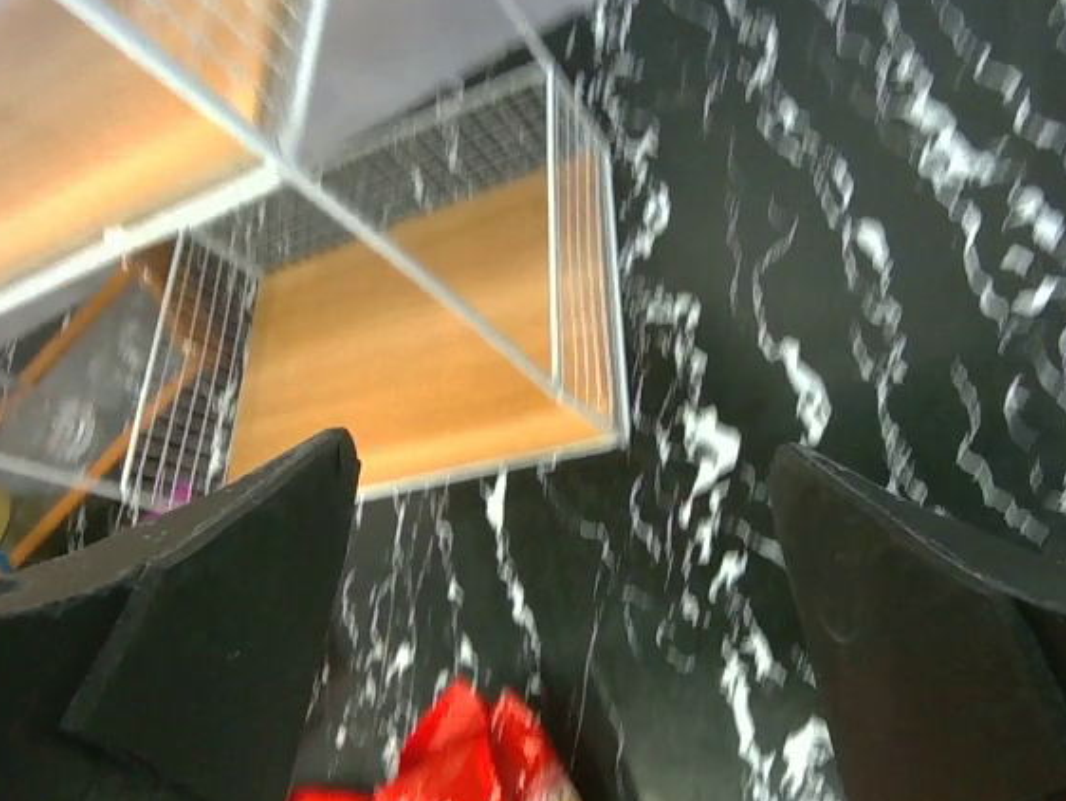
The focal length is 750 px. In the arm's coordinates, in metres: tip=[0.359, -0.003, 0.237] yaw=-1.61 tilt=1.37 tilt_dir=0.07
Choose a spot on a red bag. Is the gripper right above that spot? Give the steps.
Red bag: at (469, 756)
Spot straight below the gripper: (796, 608)
Gap right in the image: about -0.135 m
Gap up in the image: about -0.058 m
Image right, in the arm's axes = (cos(yaw), sin(yaw)) = (cos(-1.61), sin(-1.61)) = (-0.039, -0.999)
Image up, in the arm's axes = (-sin(yaw), cos(yaw)) = (0.999, -0.039)
Move = gap right * image right + gap up * image up = -0.135 * (-0.039, -0.999) + (-0.058) * (0.999, -0.039) = (-0.053, 0.137) m
Target = tip + move = (0.359, -0.003) + (-0.053, 0.137) = (0.306, 0.134) m
Distance to move = sqrt((-0.053)^2 + 0.137^2) = 0.147 m
Lined up (within 0.02 m)? 0.147 >= 0.02, so no
